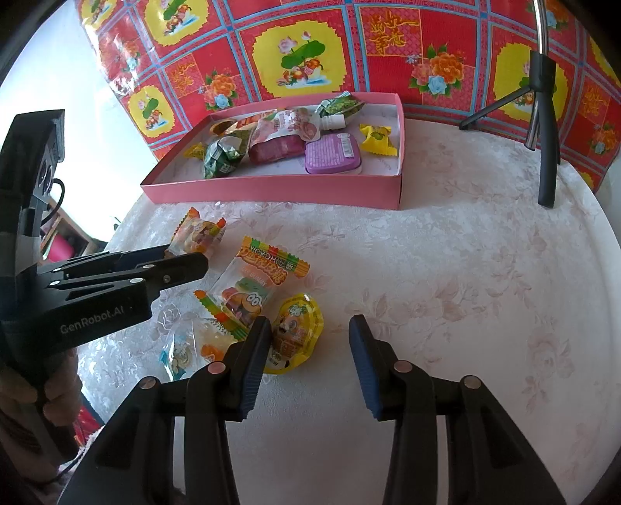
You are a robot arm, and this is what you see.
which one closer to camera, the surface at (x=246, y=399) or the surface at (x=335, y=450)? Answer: The surface at (x=246, y=399)
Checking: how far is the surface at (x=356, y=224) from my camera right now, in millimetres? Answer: Around 163 mm
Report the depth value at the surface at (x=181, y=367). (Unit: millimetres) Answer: Around 112 mm
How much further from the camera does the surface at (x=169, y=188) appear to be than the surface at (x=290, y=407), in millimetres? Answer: Around 97 mm
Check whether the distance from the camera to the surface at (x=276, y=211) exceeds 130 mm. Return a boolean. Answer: True
